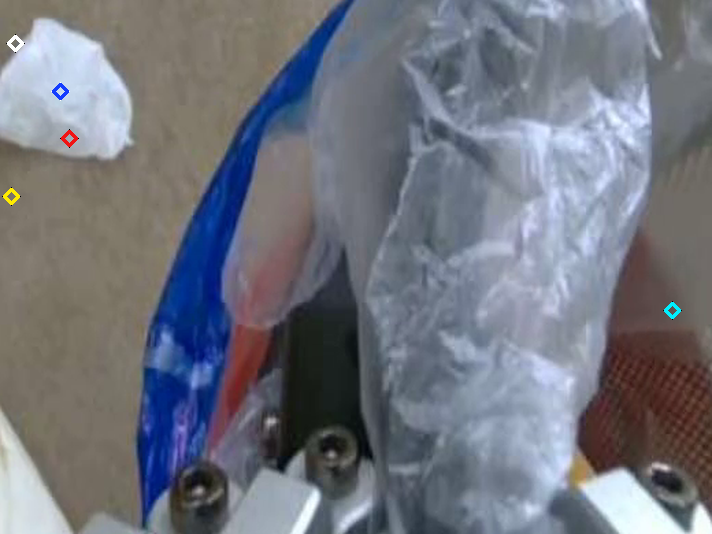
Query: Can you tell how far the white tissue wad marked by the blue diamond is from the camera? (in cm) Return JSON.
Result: {"value_cm": 51}
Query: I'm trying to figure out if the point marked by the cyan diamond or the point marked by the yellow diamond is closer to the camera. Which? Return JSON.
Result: {"value": "point marked by the cyan diamond"}
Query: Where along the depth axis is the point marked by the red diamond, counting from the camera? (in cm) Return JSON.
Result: {"value_cm": 51}
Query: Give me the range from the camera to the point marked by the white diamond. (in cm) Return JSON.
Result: {"value_cm": 53}
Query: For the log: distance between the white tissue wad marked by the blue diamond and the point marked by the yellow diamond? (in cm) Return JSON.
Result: {"value_cm": 7}
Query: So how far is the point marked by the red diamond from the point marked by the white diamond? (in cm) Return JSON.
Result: {"value_cm": 8}
